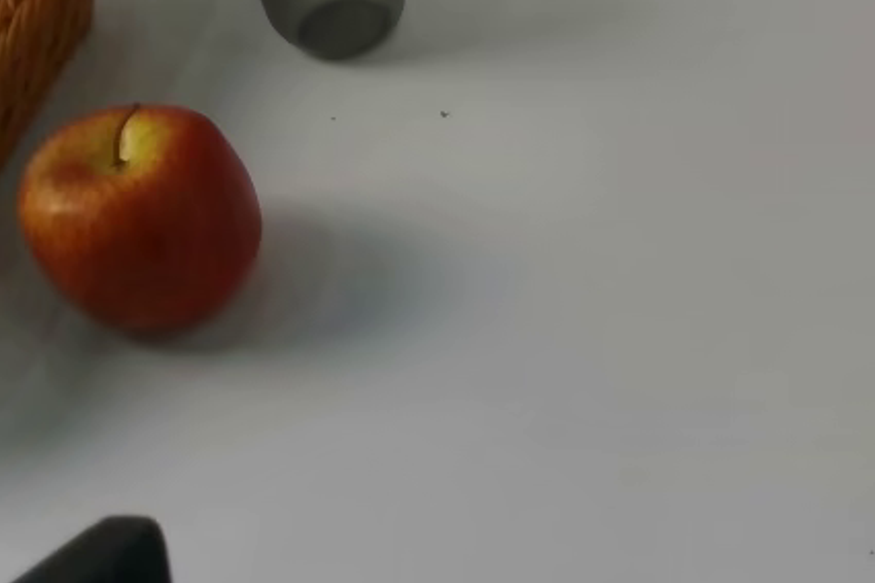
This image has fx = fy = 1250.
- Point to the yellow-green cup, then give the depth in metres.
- not in this picture
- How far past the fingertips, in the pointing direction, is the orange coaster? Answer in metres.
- no orange coaster in view
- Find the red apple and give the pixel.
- x=141, y=217
